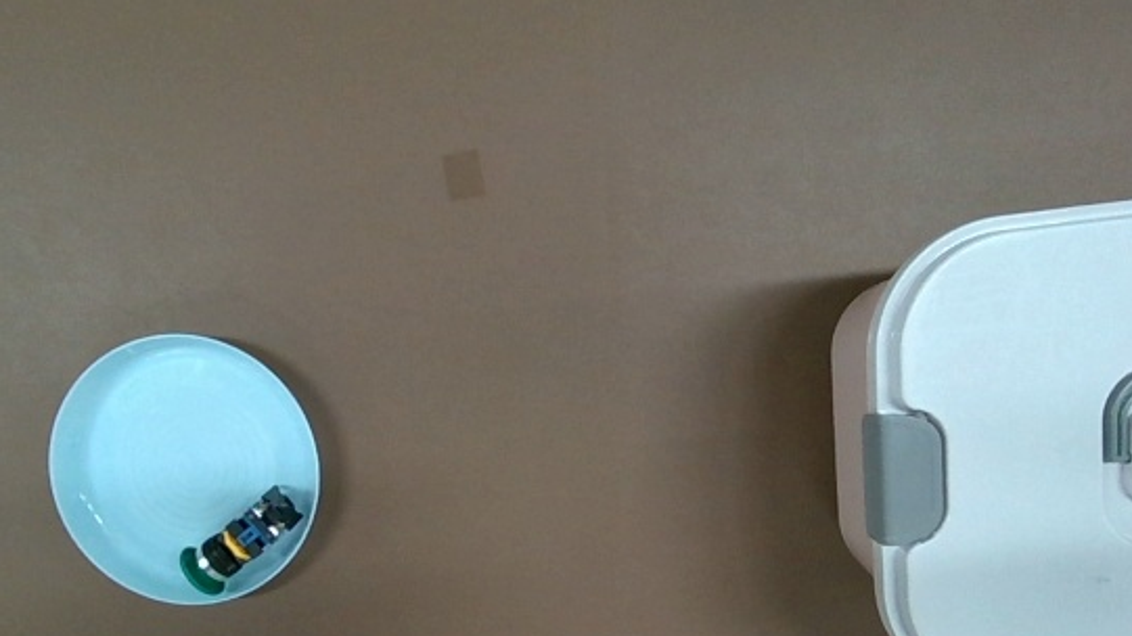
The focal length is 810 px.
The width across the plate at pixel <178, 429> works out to 18.6 cm.
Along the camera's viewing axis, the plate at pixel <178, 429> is 55.7 cm out.
